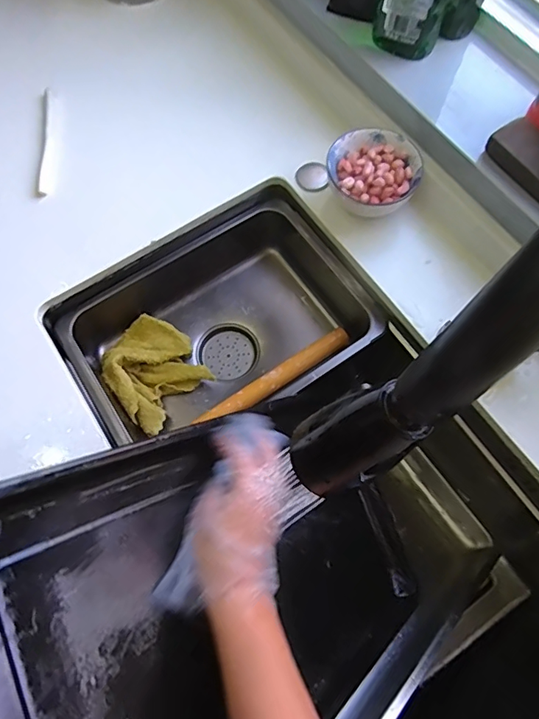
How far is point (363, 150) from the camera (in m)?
0.568
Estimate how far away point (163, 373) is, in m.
0.616
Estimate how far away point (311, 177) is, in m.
0.623
